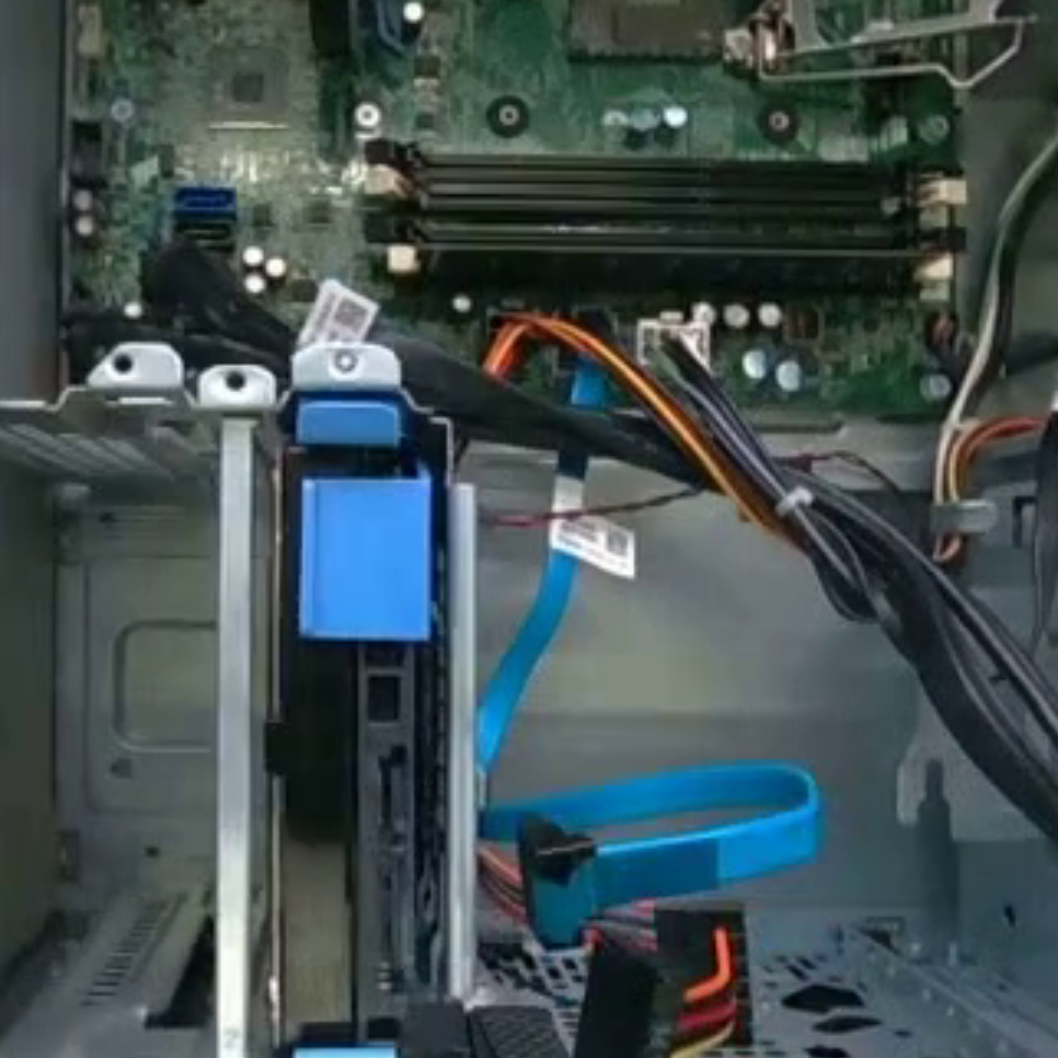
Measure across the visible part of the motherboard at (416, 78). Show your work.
Actual size ≈ 24.3 cm
Endpoints: (75, 68), (958, 96)
Apparent size = sqrt((958 - 75)^2 + (96 - 68)^2) = 883 px
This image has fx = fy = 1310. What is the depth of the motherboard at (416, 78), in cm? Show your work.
Distance from the camera = focal length * actual size / apparent size = 1310 * 24.3 / 883 = 36.1 cm
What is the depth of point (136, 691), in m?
0.364
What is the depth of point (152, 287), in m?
0.320
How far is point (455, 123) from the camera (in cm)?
35.6
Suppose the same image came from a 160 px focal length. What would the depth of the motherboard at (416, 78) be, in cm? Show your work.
Distance from the camera = focal length * actual size / apparent size = 160 * 24.3 / 883 = 4.4 cm
